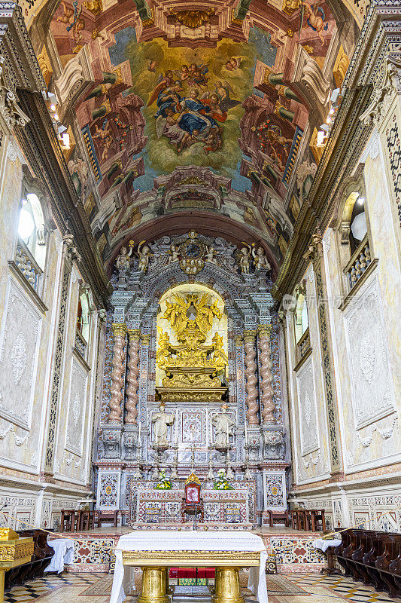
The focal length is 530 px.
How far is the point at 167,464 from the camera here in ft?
52.4

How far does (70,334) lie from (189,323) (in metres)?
5.91

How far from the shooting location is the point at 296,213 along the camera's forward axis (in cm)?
1430

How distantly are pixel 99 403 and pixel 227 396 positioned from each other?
409 cm

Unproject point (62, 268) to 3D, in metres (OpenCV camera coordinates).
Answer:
(-3.11, -0.74, 11.97)

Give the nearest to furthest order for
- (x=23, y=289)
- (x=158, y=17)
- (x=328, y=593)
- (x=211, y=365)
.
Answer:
(x=328, y=593) → (x=23, y=289) → (x=158, y=17) → (x=211, y=365)

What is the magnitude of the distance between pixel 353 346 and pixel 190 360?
8.04 m

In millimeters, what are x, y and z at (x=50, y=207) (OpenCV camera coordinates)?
(-3131, -1949, 11078)

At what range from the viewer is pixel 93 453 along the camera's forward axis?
1562cm

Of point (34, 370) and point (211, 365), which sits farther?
point (211, 365)

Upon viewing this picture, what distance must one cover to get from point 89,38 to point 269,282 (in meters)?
9.96

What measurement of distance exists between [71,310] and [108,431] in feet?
15.5

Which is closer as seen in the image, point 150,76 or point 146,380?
point 150,76

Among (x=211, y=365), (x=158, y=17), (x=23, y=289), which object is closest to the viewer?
(x=23, y=289)

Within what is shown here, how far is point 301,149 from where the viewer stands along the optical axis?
503 inches

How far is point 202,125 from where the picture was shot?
14656 millimetres

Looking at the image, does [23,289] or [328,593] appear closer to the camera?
[328,593]

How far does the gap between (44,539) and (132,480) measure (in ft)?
19.7

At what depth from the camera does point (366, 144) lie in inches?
361

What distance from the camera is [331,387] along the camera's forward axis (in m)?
11.1

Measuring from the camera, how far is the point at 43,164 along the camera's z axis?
34.1 feet

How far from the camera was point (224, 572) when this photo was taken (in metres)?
5.91

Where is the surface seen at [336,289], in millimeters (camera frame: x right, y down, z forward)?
(2837, -243, 11094)
